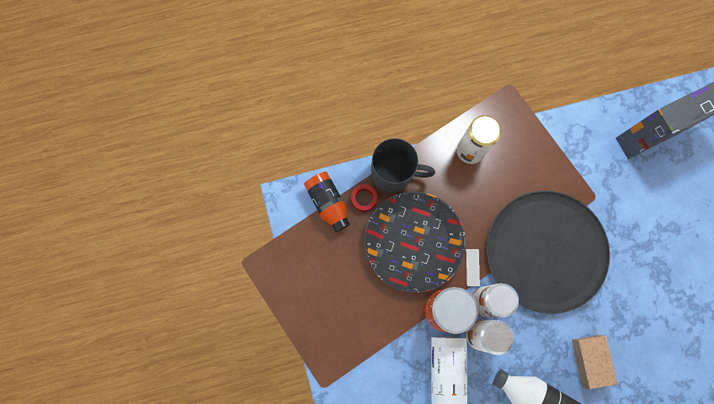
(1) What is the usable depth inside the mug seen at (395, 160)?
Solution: 8.8 centimeters
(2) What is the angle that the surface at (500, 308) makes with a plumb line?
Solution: 90 degrees
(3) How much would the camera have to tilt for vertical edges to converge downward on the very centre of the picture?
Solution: 10 degrees
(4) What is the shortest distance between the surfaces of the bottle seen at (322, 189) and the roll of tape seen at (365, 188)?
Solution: 1.3 centimeters
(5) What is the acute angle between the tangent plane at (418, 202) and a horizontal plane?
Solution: 38 degrees
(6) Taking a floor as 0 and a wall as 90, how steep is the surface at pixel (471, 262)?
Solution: 0 degrees
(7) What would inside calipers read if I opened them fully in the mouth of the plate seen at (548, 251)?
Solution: 21.6 centimeters
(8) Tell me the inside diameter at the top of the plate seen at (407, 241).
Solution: 17.5 centimeters
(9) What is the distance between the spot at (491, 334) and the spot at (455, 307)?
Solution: 6.9 centimeters
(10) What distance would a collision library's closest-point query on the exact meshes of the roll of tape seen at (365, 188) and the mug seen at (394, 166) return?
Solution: 0.9 centimeters
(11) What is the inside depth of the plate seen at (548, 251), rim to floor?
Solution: 1.2 centimeters
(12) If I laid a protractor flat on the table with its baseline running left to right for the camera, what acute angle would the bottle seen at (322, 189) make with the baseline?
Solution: 61 degrees
